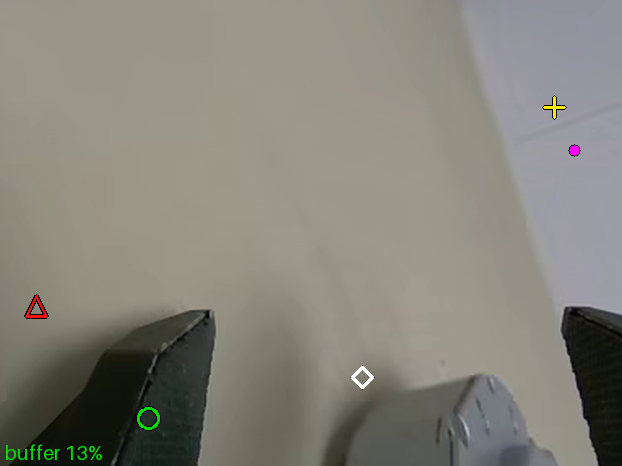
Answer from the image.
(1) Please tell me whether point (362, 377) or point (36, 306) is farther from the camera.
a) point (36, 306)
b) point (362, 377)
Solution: b
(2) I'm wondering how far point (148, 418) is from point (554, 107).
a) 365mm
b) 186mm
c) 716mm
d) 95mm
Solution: c
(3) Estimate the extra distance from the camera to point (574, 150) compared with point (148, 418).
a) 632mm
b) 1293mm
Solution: a
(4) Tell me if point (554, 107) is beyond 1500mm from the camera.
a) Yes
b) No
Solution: b
